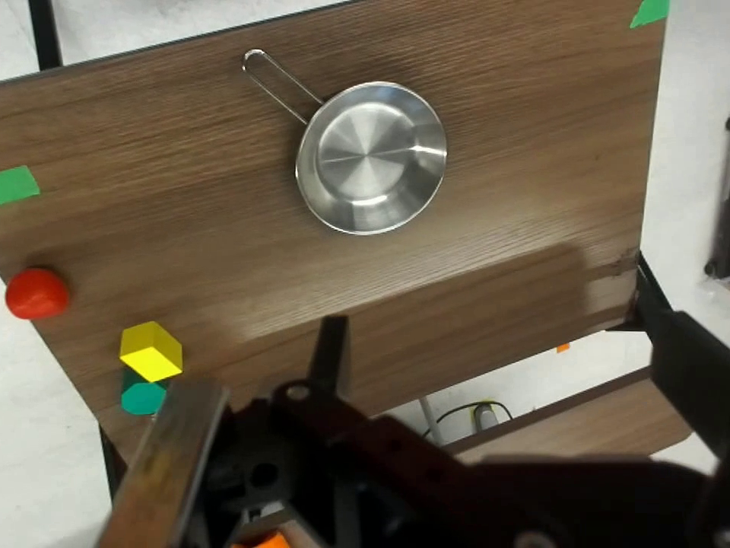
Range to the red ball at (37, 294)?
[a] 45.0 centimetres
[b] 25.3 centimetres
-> a
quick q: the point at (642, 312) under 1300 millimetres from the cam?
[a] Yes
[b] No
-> a
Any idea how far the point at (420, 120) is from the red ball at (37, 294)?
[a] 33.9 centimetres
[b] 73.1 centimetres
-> a
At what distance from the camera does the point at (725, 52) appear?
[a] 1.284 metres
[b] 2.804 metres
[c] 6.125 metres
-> a
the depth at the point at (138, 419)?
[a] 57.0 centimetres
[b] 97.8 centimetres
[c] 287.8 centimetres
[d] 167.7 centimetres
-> a
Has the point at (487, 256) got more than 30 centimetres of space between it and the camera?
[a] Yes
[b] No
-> a
